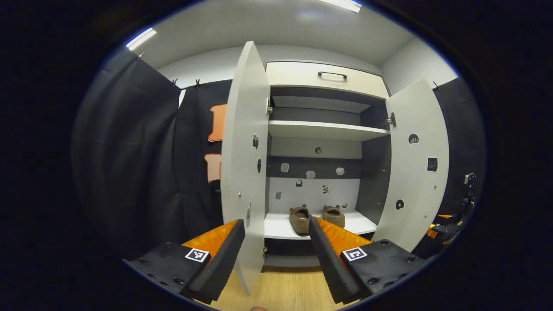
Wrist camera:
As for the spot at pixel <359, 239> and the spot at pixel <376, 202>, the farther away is the spot at pixel <376, 202>.
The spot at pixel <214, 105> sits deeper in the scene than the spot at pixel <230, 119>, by 781 millimetres.
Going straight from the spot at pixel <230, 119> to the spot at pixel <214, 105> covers 984 millimetres.
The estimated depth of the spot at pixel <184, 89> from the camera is 1003 millimetres.
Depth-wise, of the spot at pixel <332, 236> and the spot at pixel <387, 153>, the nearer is the spot at pixel <332, 236>.
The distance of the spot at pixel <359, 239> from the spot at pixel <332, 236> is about 25 millimetres.
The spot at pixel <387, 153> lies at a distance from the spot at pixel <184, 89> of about 1692 millimetres.
